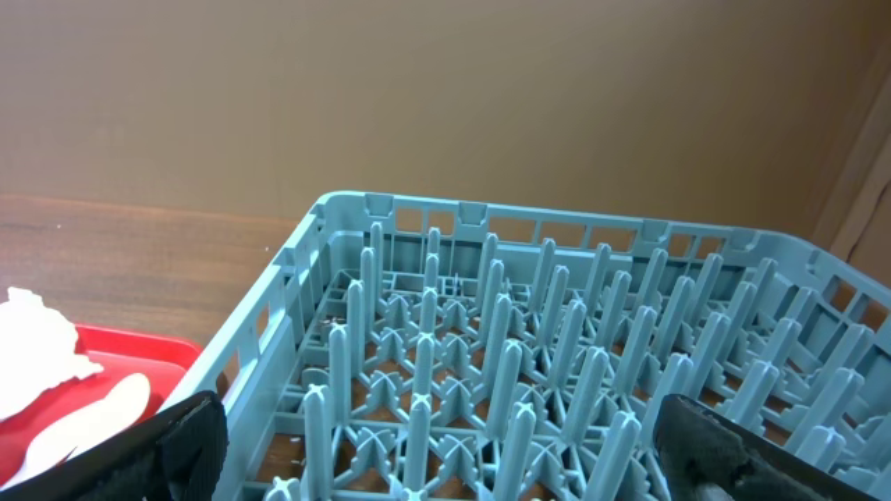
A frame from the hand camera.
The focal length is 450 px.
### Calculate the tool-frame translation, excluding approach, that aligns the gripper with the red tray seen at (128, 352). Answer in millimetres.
248 mm to the left and 150 mm down

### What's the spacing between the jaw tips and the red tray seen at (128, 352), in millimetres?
361 mm

